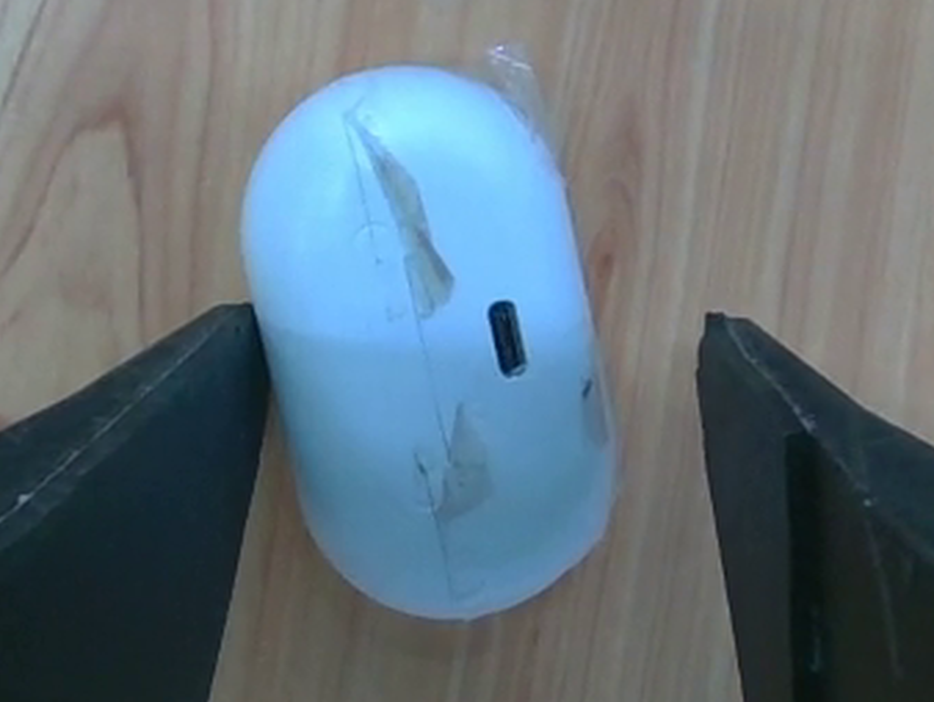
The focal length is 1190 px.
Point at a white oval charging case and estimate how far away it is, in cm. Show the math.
Pixel: (432, 333)
Edge pixels: (368, 73), (493, 612)
Apparent size = √((493 - 368)² + (612 - 73)²) = 553 px
Actual size ≈ 6.4 cm
Depth = focal length × actual size / apparent size = 1190 × 6.4 / 553 = 13.8 cm
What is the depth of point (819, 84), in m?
0.17
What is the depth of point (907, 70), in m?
0.18
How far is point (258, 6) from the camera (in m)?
0.15
